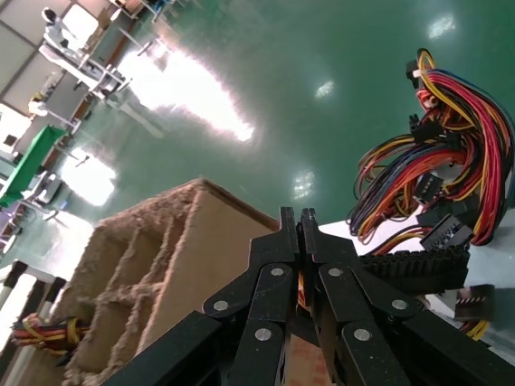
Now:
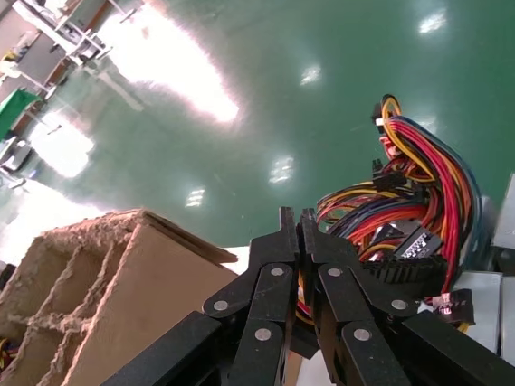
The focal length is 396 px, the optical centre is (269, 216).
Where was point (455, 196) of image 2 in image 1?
[495, 132]
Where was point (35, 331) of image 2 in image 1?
[105, 305]
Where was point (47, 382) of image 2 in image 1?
[125, 341]
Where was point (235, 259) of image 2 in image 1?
hidden
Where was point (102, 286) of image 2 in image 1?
[166, 255]
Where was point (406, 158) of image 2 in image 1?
[443, 107]
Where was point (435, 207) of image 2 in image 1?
[473, 152]
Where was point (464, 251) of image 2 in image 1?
[508, 184]
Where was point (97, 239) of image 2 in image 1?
[156, 217]
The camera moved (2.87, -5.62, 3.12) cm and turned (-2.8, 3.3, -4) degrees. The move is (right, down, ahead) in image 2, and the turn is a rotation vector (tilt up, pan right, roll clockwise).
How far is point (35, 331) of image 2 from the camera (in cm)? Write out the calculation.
Match in image 1: (105, 305)
Lens distortion: small
With the camera's turn undone = (105, 305) rotated by (2.8, -3.3, 4) degrees = (74, 274)
Shift in y = 274 - 331 = -57 px
Pixels from centre = 274 - 216 = 58 px
Depth = (focal length · move down - pixels from centre · move ahead) / shift = (396 · (-5.62) - 58 · 3.12) / (-57) = (-2225.52 - 180.96) / (-57) = -2406.48 / (-57) = 42.2 cm
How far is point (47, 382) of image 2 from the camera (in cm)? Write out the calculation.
Match in image 1: (125, 341)
Lens distortion: small
With the camera's turn undone = (125, 341) rotated by (2.8, -3.3, 4) degrees = (93, 312)
Shift in y = 312 - 382 = -70 px
Pixels from centre = 312 - 216 = 96 px
Depth = (focal length · move down - pixels from centre · move ahead) / shift = (396 · (-5.62) - 96 · 3.12) / (-70) = (-2225.52 - 299.52) / (-70) = -2525.04 / (-70) = 36.1 cm
